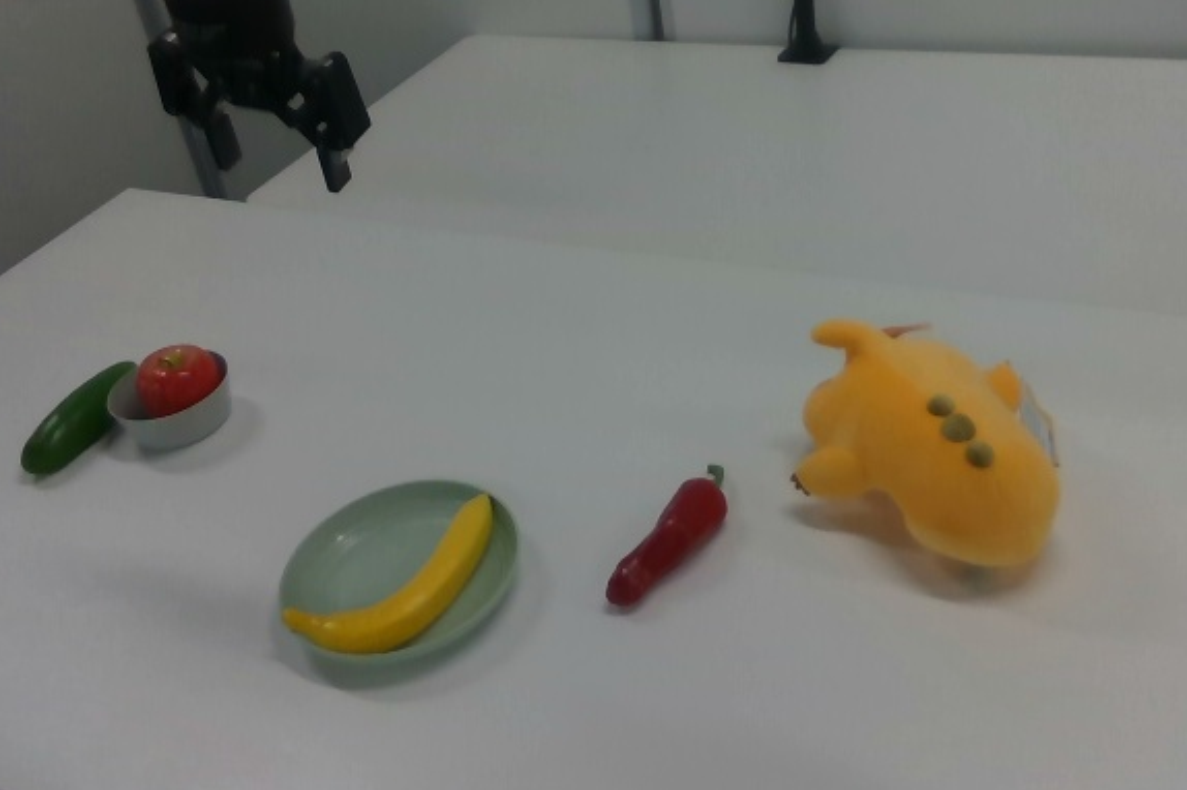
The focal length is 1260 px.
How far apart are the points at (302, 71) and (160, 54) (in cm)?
10.8
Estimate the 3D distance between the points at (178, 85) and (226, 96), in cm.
4.1
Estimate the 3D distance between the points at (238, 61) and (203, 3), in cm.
4.4
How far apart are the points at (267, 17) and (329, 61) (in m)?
0.047
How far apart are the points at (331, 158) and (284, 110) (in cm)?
4.8
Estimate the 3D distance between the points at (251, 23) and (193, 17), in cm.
3.5
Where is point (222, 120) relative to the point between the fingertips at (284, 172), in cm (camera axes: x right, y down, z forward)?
-4.2, -3.6, -0.9
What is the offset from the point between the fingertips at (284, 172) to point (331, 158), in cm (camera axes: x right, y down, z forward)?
4.4, -0.6, -3.9
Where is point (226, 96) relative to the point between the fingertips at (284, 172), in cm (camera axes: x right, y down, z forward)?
-2.6, -4.7, -5.0
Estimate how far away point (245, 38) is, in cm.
79.5
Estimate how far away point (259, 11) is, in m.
0.792
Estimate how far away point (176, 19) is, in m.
0.795
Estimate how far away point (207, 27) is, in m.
0.786
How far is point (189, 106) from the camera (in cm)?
88.7
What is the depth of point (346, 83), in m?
0.835
